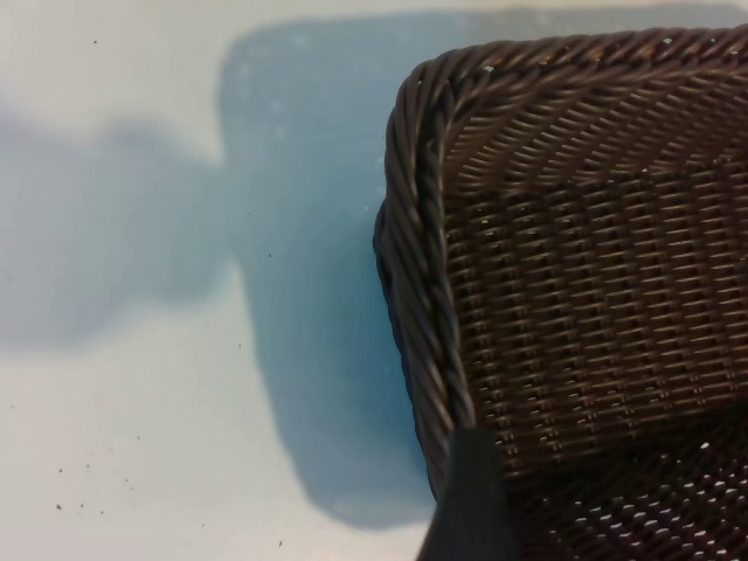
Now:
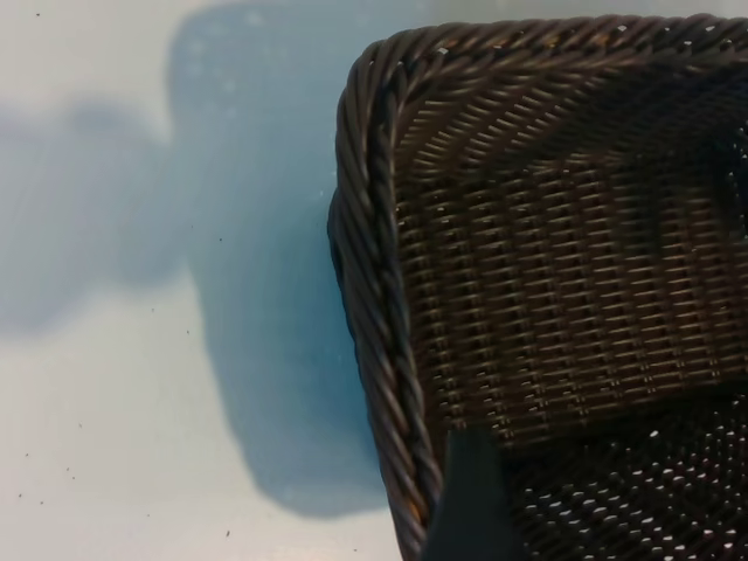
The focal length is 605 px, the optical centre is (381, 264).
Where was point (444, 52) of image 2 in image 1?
[490, 69]
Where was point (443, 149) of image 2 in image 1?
[488, 162]
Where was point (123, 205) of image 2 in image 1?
[178, 223]
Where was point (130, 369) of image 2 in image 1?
[186, 382]
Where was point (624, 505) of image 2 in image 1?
[676, 518]
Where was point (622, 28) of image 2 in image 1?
[667, 41]
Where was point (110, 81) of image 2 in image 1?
[165, 105]
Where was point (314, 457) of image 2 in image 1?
[363, 468]
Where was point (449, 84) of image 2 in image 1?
[495, 101]
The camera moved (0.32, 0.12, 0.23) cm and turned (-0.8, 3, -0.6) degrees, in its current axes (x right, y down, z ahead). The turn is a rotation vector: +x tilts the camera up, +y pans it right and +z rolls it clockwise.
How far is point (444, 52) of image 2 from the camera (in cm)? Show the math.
In image 1: (490, 69)
Lens distortion: small
Without the rotation = (490, 69) rotated by (0.8, -3, 0.6) degrees = (460, 62)
Parallax in x = 460 − 444 = 16 px
Pixels from centre = 460 − 381 = 79 px
Depth = (focal length × move right − pixels from centre × move ahead) ÷ parallax = (605 × 0.32 − 79 × 0.23) ÷ 16 = (193.6 − 18.17) ÷ 16 = 175.43 ÷ 16 = 11.0 cm
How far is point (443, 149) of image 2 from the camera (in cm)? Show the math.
In image 1: (488, 162)
Lens distortion: small
Without the rotation = (488, 162) rotated by (0.8, -3, 0.6) degrees = (457, 155)
Parallax in x = 457 − 443 = 14 px
Pixels from centre = 457 − 381 = 76 px
Depth = (focal length × move right − pixels from centre × move ahead) ÷ parallax = (605 × 0.32 − 76 × 0.23) ÷ 14 = (193.6 − 17.48) ÷ 14 = 176.12 ÷ 14 = 12.6 cm
